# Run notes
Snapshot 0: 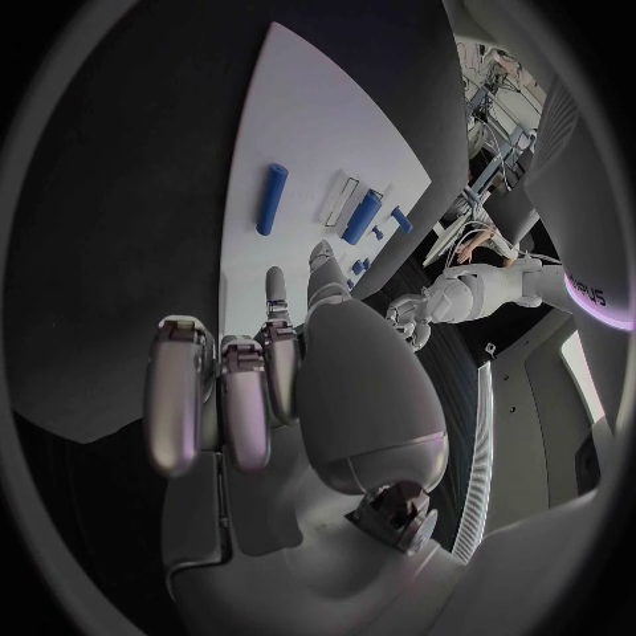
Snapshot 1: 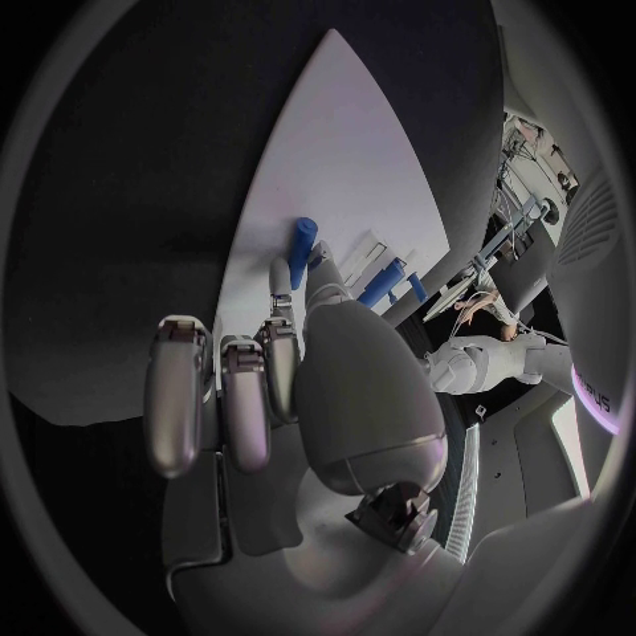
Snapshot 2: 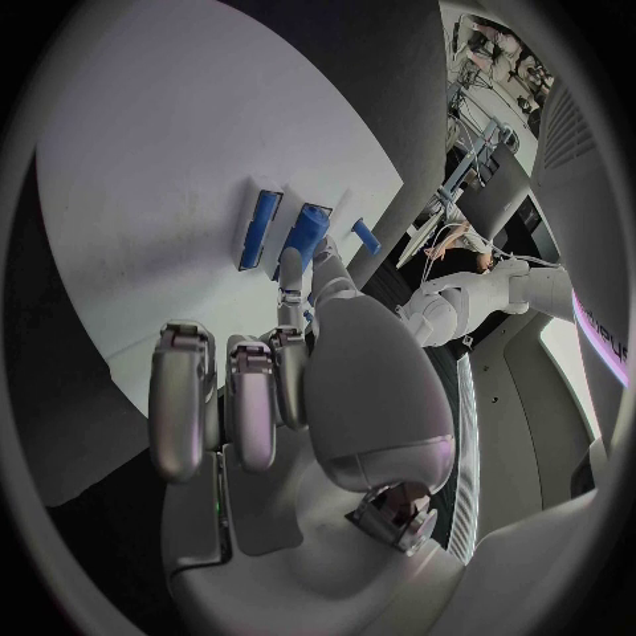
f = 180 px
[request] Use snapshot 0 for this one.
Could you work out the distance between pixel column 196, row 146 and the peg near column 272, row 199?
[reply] 6.5 centimetres
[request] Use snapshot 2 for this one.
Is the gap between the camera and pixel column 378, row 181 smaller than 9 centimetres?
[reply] no
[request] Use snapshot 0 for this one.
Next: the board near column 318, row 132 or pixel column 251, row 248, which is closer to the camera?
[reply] the board near column 318, row 132
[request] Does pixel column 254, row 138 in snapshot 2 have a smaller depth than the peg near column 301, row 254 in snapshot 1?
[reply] yes
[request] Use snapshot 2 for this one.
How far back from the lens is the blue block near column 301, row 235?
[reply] 13.0 centimetres
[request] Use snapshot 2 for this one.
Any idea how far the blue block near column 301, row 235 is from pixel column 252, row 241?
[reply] 3.7 centimetres
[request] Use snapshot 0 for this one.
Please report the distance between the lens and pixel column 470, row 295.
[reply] 31.0 centimetres
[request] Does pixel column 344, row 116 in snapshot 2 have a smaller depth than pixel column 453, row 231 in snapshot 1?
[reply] yes
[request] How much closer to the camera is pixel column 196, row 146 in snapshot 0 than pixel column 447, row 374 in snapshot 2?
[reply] 201.5 centimetres
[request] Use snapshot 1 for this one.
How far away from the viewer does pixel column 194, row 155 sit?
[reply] 5.9 centimetres
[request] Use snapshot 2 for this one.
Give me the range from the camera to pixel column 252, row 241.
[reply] 11.9 centimetres
